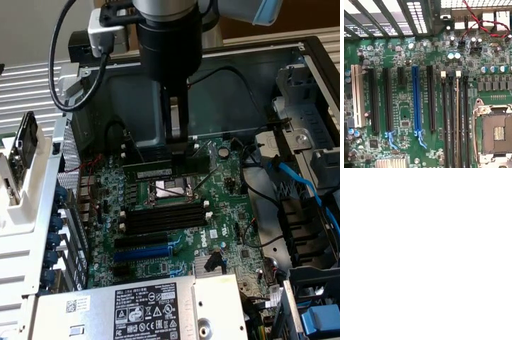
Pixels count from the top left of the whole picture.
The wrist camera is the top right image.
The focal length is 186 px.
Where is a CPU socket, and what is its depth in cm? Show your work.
Position in the image: (499, 133)
Edges: (498, 105), (499, 166)
Apparent size = sqrt((499 - 498)^2 + (166 - 105)^2) = 61 px
Real size: about 8.8 cm
Distance from the camera = focal length * real size / apparent size = 186 * 8.8 / 61 = 26.8 cm
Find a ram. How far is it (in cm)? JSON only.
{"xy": [457, 122], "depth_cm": 25.9}
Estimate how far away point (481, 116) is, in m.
0.267
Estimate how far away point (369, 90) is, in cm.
26.3
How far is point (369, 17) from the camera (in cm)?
19.6
